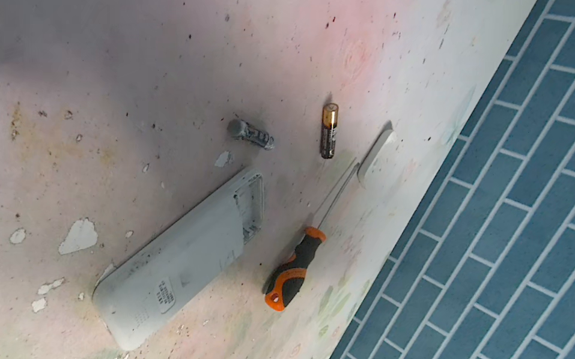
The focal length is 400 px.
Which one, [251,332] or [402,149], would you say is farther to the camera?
[402,149]

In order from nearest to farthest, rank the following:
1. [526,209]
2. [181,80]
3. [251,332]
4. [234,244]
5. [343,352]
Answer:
1. [181,80]
2. [234,244]
3. [251,332]
4. [526,209]
5. [343,352]

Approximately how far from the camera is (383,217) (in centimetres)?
60.8

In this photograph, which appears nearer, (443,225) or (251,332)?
(251,332)

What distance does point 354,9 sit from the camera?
312 mm

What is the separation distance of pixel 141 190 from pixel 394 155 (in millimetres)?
372

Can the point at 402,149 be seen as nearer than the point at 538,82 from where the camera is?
Yes

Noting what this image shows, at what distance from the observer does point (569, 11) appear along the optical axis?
0.77 m

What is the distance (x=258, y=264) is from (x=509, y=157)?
0.55 m

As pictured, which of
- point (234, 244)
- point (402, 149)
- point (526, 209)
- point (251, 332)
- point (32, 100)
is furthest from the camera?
point (526, 209)

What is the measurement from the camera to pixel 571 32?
0.76 metres

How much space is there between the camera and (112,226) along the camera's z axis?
19.4 centimetres

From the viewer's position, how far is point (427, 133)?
58.7 cm

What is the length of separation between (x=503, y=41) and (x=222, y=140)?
0.55m

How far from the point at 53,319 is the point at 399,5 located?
33.0cm

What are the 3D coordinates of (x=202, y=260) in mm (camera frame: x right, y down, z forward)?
(-54, 49, 246)

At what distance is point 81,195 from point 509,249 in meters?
0.71

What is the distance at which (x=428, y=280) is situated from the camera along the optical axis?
0.77 meters

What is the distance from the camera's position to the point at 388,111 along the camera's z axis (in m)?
0.45

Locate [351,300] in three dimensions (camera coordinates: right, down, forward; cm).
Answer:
(9.6, 18.7, 67.9)

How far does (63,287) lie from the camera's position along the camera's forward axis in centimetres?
18.0

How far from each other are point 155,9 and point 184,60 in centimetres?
2.8

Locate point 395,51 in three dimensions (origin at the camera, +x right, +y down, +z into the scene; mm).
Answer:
(82, -96, 395)
